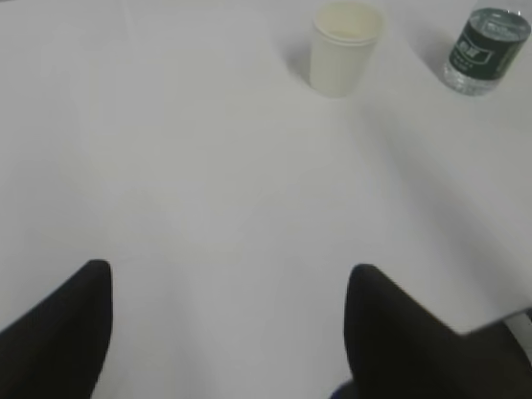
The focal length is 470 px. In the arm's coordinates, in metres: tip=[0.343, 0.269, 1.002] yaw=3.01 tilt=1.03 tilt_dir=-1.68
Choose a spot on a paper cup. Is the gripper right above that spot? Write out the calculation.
Paper cup: pixel (345, 45)
Going straight down, the gripper lands: below the picture
Gap right in the picture ≈ 0.104 m
Gap up in the picture ≈ 0.318 m
Picture right, in the arm's axes = (cos(yaw), sin(yaw)) = (cos(3.01), sin(3.01)) = (-0.991, 0.131)
Picture up, in the arm's axes = (-sin(yaw), cos(yaw)) = (-0.131, -0.991)
Move = gap right × picture right + gap up × picture up = 0.104 × (-0.991, 0.131) + 0.318 × (-0.131, -0.991) = (-0.145, -0.302) m
Target = tip + move = (0.343, 0.269) + (-0.145, -0.302) = (0.198, -0.033) m
Distance to move = √((-0.145)² + (-0.302)²) = 0.335 m
Lined up (within 0.02 m)? 0.335 ≥ 0.02, so no
